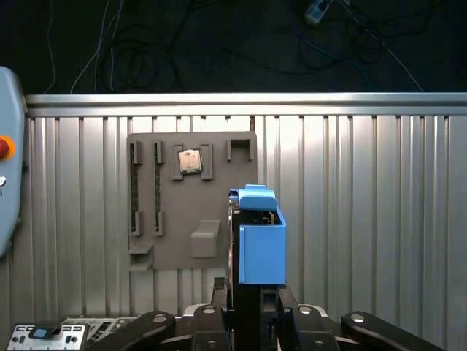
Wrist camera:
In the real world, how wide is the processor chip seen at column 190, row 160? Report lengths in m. roughly 0.034 m
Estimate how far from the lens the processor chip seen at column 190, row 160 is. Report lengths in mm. roughly 448 mm
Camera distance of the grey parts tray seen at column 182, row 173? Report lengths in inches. roughly 17.7 in
